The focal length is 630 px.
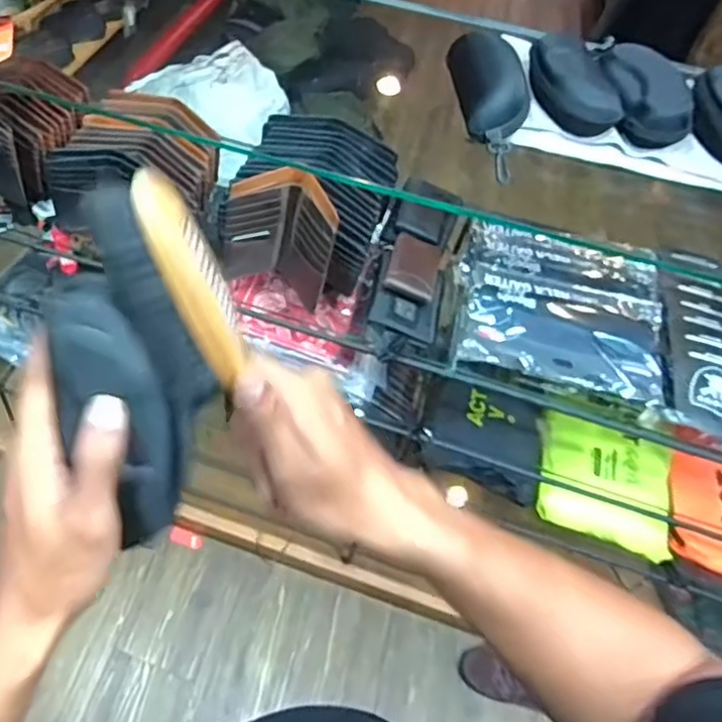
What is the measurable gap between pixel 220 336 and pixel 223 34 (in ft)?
8.783

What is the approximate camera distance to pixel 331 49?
2.175 metres

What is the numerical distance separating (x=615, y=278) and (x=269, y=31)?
6.534 feet

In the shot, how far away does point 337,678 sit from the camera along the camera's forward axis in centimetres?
145.4

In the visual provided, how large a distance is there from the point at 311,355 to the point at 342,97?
1.531 metres

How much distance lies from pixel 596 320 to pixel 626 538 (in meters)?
0.397

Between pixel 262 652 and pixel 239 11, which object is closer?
pixel 262 652

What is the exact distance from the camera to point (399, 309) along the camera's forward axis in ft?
2.824

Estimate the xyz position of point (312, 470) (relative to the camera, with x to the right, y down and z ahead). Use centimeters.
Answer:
(-2.9, 5.5, 35.5)

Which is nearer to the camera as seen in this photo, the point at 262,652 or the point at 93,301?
the point at 93,301

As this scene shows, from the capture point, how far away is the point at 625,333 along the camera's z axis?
0.917 meters

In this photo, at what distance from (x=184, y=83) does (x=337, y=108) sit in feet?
1.767

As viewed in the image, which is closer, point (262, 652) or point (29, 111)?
point (29, 111)

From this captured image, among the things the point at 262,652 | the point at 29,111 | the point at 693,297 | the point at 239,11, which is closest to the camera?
the point at 29,111

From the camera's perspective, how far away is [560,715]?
459 millimetres

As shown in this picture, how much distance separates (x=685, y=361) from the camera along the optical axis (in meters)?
0.940

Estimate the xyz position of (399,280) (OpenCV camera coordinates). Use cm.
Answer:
(4.7, -11.4, 85.8)

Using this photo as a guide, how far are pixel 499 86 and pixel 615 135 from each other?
14.2cm

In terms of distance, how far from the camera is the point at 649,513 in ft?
3.565

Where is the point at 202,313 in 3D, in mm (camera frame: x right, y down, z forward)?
(-80, -25, 306)

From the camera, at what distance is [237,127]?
1.974 m

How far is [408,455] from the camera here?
1099 millimetres

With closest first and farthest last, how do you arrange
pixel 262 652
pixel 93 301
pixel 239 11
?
pixel 93 301
pixel 262 652
pixel 239 11
